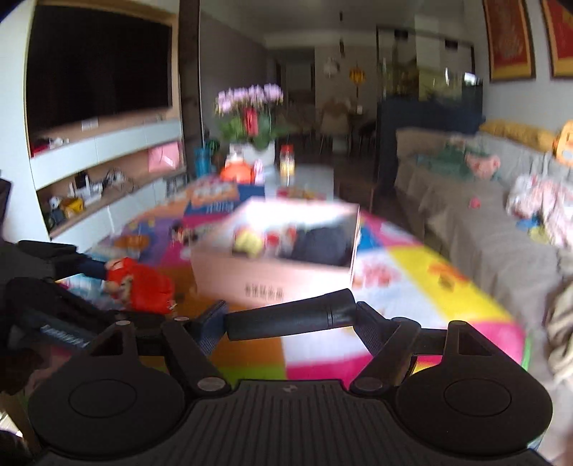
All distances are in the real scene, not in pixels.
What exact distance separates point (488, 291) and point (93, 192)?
7.871 ft

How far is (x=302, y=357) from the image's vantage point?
25.2 cm

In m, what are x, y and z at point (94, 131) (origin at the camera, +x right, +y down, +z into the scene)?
(-1.484, -0.839, 1.479)

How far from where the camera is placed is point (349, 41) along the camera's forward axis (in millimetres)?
4045

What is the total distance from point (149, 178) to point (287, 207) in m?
2.131

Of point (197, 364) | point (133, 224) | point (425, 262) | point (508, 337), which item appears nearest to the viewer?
point (197, 364)

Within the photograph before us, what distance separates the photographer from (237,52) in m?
3.357

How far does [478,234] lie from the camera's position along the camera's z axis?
681 millimetres

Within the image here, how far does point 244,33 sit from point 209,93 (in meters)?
1.688

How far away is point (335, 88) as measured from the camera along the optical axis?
468.9 cm

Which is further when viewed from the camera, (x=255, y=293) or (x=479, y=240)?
(x=479, y=240)

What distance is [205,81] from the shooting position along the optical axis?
2.770m

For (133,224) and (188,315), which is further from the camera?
(133,224)

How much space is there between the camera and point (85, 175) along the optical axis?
1.579m

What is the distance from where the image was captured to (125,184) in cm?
191.7

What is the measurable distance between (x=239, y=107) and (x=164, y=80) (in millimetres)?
1481

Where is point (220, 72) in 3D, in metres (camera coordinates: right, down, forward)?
(-0.976, -2.318, 3.035)

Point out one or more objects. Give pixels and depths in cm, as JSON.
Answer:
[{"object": "grey sofa", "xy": [483, 222], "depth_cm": 74.7}, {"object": "flower pot", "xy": [250, 118], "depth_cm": 127.8}, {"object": "open cardboard box", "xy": [275, 276], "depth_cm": 29.1}]
